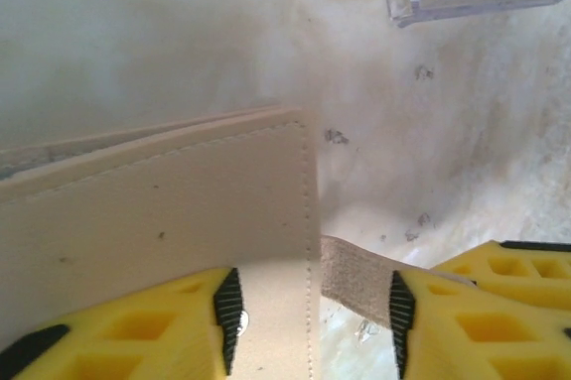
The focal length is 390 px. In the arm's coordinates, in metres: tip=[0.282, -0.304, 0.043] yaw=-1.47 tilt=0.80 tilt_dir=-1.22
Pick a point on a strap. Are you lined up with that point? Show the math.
Strap: at (357, 276)
Where the gripper would land, going straight down: (288, 271)
Error right in the picture ≈ 0.020 m
Error up in the picture ≈ -0.008 m
Picture right, in the arm's axes = (cos(yaw), sin(yaw)) = (cos(-1.47), sin(-1.47)) = (0.101, -0.995)
Picture up, in the arm's axes = (-sin(yaw), cos(yaw)) = (0.995, 0.101)
Move = error right × picture right + error up × picture up = 0.020 × (0.101, -0.995) + (-0.008) × (0.995, 0.101) = (-0.006, -0.021) m
Target = tip + move = (0.282, -0.304) + (-0.006, -0.021) = (0.276, -0.325) m
Length of the move = √((-0.006)² + (-0.021)²) = 0.022 m
Lined up (within 0.02 m)? 0.022 ≥ 0.02, so no
